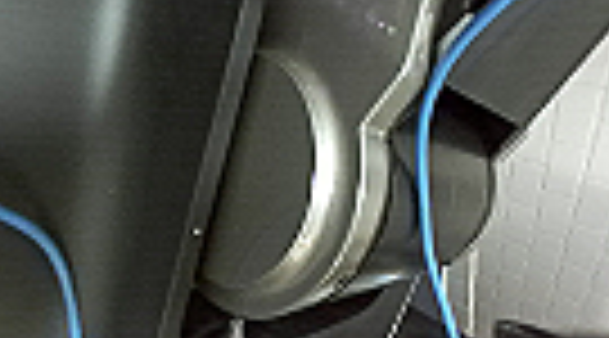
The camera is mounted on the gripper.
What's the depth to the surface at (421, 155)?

15.9 centimetres.

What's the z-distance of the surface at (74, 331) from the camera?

16.1 centimetres.

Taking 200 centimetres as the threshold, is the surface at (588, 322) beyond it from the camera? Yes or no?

No.

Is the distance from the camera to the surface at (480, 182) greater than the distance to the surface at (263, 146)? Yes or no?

Yes.

